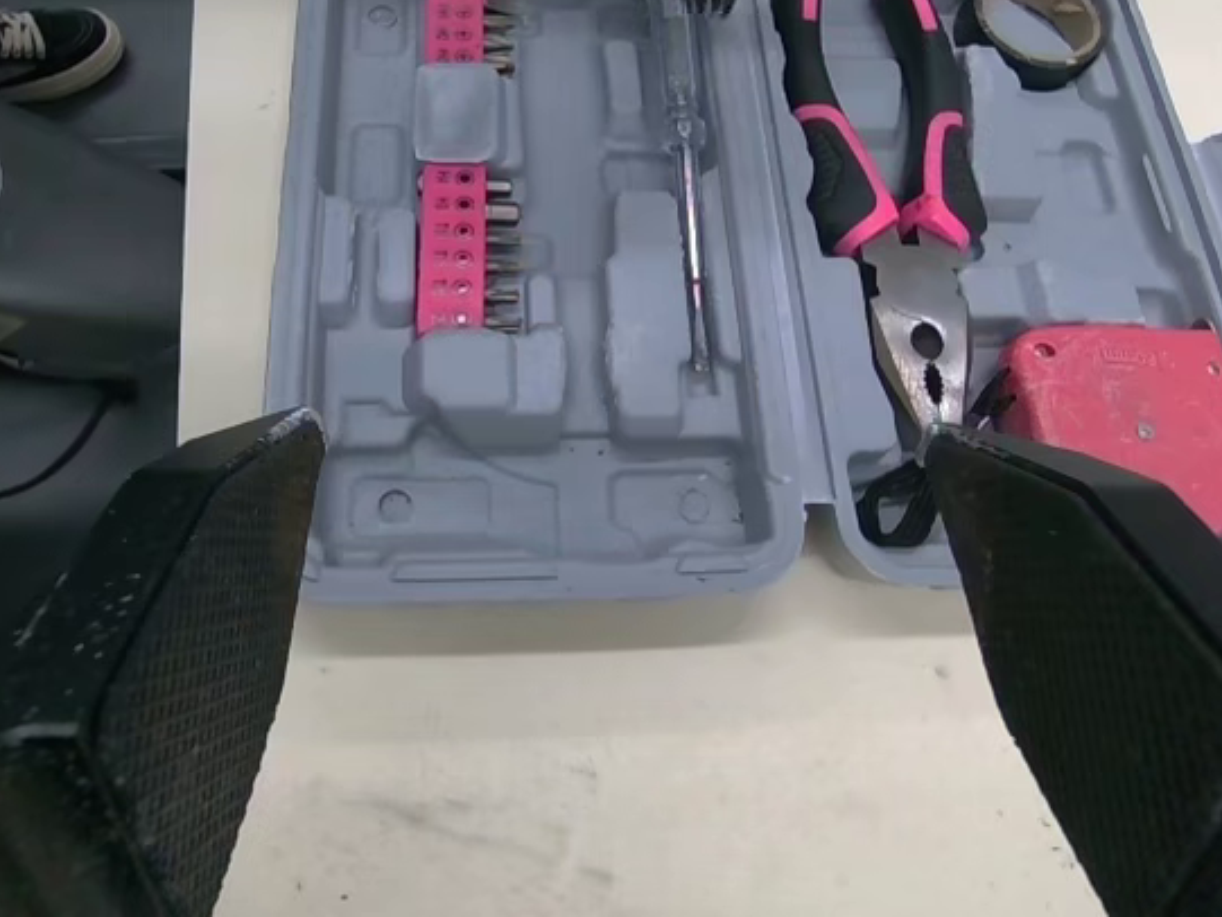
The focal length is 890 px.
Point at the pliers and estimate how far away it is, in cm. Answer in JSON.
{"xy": [913, 238], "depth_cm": 23.1}
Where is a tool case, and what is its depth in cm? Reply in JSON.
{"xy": [552, 459], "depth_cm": 21.2}
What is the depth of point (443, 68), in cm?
23.1
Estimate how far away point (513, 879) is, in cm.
18.8
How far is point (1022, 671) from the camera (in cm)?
8.1
